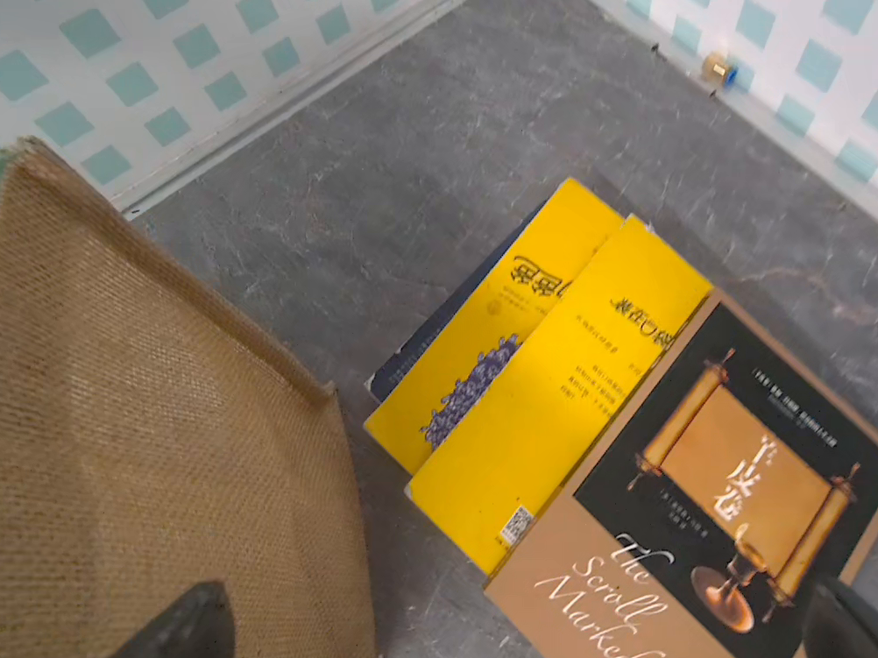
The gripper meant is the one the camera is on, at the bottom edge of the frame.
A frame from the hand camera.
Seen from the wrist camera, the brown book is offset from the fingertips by nine centimetres right.
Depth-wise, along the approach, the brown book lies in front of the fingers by seventeen centimetres.
